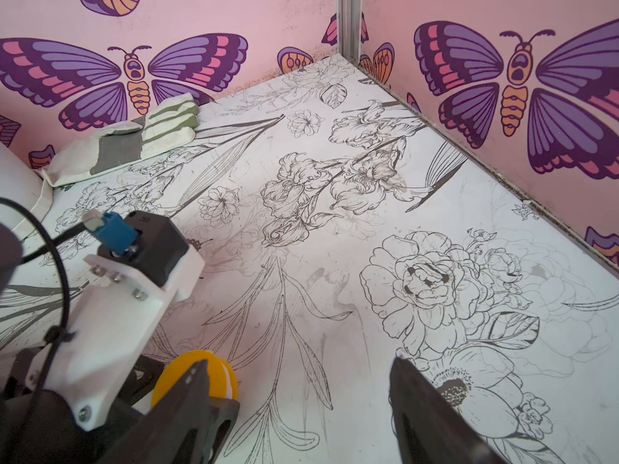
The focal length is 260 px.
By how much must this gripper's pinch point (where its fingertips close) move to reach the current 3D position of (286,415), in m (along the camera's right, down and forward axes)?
(-0.015, 0.081, 0.104)

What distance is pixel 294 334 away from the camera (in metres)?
0.232

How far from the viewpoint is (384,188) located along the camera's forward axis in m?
0.308

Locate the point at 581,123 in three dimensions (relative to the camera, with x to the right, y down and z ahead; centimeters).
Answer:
(25.6, -9.6, 25.5)

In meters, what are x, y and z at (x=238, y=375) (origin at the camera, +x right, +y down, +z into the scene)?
(-0.061, 0.112, 0.219)

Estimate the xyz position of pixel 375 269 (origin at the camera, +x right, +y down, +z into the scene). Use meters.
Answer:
(0.063, 0.033, 0.256)

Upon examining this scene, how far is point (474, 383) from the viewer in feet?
0.652

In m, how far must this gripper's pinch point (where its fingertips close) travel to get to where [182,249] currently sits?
0.110

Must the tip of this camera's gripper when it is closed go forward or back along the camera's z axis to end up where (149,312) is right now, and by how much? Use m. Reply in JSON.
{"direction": "forward", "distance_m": 0.050}

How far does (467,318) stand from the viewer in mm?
223

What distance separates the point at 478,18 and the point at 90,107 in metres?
0.585

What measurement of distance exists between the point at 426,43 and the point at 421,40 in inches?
0.48

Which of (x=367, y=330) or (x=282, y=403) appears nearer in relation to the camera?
(x=282, y=403)

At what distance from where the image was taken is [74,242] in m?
0.323

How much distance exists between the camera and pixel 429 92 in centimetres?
40.7

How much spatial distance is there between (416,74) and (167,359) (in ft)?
1.610

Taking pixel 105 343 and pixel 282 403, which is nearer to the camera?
pixel 105 343

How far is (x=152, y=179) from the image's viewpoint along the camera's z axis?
0.369m

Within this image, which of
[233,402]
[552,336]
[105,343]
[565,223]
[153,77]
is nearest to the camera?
[105,343]

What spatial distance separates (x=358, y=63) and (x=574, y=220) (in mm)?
444

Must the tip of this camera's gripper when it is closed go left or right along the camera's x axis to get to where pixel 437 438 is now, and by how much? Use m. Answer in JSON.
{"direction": "right", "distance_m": 0.036}

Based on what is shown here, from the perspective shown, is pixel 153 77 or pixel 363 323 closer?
pixel 363 323

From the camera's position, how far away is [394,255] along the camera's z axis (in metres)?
0.261

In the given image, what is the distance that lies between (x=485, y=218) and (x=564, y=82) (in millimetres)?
135

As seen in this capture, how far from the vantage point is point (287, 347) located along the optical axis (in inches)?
8.93

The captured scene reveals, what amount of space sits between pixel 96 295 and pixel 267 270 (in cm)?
14.4

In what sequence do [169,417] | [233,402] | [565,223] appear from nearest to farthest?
[169,417] < [233,402] < [565,223]
